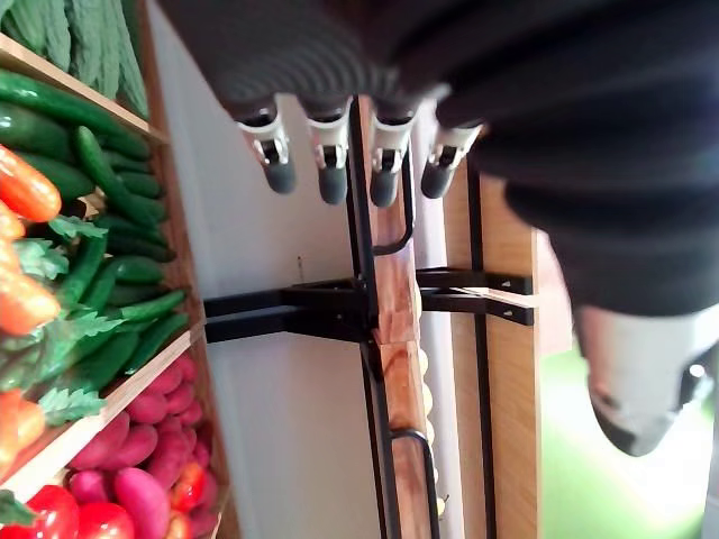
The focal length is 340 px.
Which is closest to the camera between pixel (x=634, y=62) and pixel (x=590, y=226)?
Pixel (x=634, y=62).
Estimate depth: pixel (x=106, y=162). Use millimeters.
Approximately 545 millimeters.
Has pixel (x=73, y=398) got more than 900 millimeters of space between it and the camera?
No.
Give me the depth of pixel (x=92, y=65). Use millimeters.
Approximately 535 millimeters.
how much further back is pixel (x=188, y=343) compared to pixel (x=157, y=486)
Use millimeters.
Approximately 184 millimeters.
